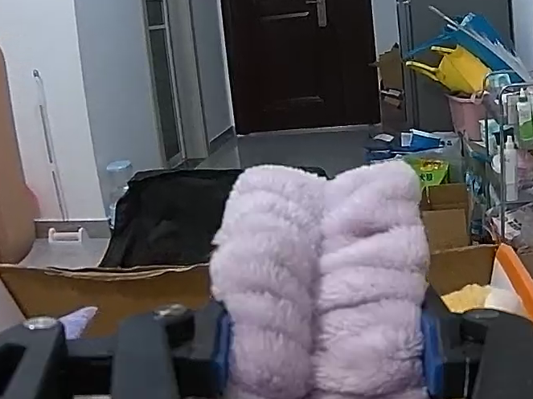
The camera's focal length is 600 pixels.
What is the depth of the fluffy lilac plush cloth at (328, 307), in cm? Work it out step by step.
Real span ≈ 3.7 cm
Endpoints: (229, 312), (420, 303)
Span in pixels = sqrt((420 - 229)^2 + (312 - 303)^2) = 191 px
Distance from the camera = focal length * real span / span in pixels = 600 * 3.7 / 191 = 11.6 cm
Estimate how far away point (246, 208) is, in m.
0.128
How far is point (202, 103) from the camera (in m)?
4.147
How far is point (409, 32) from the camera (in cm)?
284.9
